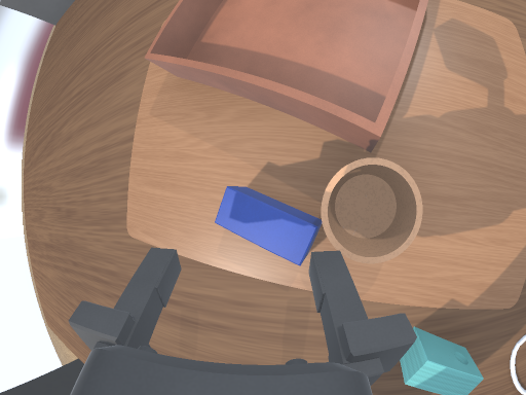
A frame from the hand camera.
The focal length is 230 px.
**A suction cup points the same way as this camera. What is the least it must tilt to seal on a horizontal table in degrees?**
20

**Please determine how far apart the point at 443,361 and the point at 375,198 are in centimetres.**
11.6

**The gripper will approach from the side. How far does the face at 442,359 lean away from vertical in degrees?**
1

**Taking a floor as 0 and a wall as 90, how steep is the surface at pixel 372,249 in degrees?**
89

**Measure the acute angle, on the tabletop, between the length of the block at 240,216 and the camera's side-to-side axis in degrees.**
22

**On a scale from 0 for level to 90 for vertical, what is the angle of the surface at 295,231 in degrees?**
0

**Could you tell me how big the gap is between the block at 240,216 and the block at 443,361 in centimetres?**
9.8

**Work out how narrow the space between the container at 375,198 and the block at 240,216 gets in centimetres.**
0.4

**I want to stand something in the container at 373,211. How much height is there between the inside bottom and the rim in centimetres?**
3.8

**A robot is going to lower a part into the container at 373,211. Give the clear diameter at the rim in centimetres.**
4.3

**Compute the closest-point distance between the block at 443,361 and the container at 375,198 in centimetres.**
7.2

